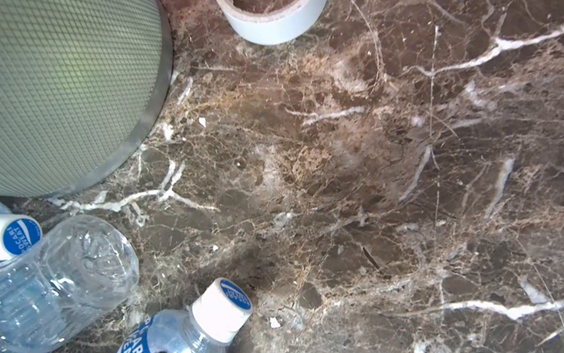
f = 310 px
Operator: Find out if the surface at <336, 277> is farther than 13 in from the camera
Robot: no
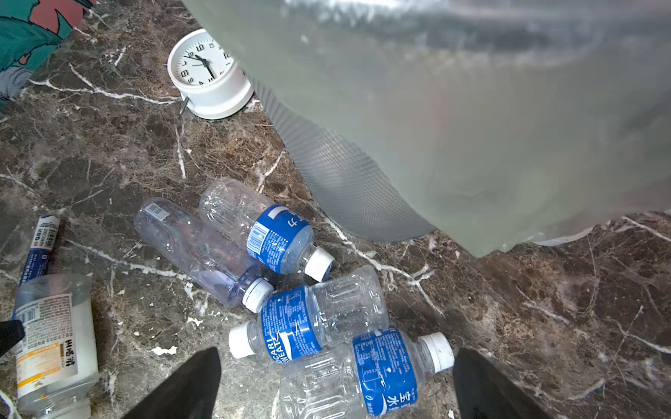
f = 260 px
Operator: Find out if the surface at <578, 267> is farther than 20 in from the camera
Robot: no
